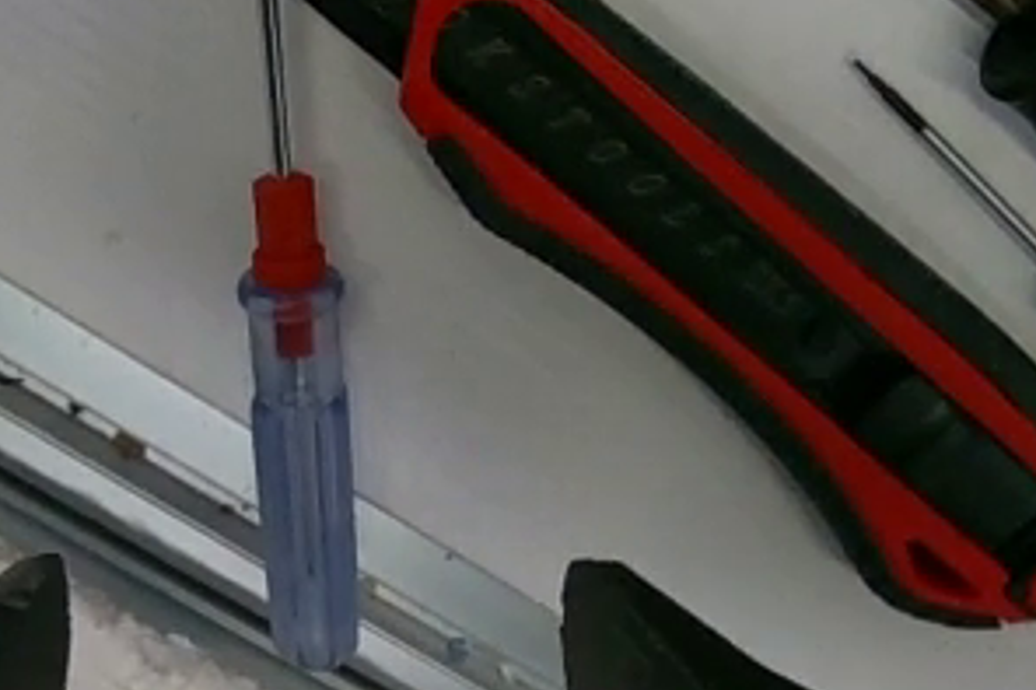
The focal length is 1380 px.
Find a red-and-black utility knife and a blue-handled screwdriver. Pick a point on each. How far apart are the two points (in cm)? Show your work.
Red-and-black utility knife: at (978, 502), depth ≈ 20.1 cm
Blue-handled screwdriver: at (292, 292), depth ≈ 19.9 cm
Difference across the image ≈ 10.5 cm
Depth difference = 20.1 - 19.9 = 0.2 cm
Distance = sqrt(difference across the image^2 + depth difference^2) = sqrt(10.5^2 + 0.2^2) = 10.5 cm
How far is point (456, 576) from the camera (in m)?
0.23
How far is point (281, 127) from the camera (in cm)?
19.6
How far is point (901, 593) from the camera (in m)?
0.21
